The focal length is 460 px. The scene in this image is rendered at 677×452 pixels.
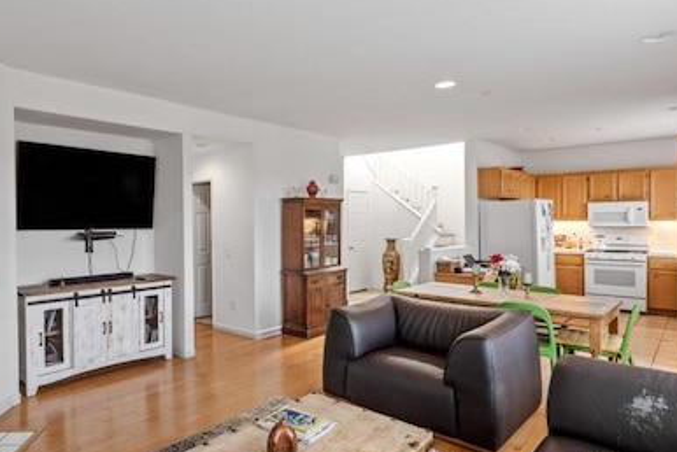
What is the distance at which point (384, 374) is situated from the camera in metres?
3.23

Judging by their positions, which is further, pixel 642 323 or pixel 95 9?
pixel 642 323

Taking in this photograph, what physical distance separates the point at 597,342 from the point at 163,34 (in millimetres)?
3604

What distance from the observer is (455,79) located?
3973mm

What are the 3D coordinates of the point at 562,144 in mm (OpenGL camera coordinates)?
(3395, 1301, -8149)

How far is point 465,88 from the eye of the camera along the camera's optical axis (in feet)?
14.0

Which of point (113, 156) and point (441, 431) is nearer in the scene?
point (441, 431)

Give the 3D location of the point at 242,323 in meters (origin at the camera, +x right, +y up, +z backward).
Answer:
(-1.18, -1.16, -5.38)

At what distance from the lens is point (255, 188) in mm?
5248

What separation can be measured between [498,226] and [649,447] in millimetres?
5363

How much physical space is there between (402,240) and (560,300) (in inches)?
189

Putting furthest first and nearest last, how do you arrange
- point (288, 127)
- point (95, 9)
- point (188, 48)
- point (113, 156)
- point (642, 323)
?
point (642, 323) > point (288, 127) > point (113, 156) > point (188, 48) > point (95, 9)

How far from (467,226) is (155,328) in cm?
485

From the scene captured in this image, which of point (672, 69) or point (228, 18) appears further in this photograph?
point (672, 69)

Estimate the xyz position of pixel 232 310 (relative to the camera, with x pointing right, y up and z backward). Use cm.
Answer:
(-134, -104, -551)

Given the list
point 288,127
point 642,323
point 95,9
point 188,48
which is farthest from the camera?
point 642,323

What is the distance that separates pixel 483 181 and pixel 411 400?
184 inches

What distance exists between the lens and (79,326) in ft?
11.7

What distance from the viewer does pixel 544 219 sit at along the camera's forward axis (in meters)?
7.24

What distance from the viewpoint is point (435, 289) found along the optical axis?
4630 millimetres

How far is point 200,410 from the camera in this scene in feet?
10.6

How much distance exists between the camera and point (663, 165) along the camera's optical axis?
25.8ft

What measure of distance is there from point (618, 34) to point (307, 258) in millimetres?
3526
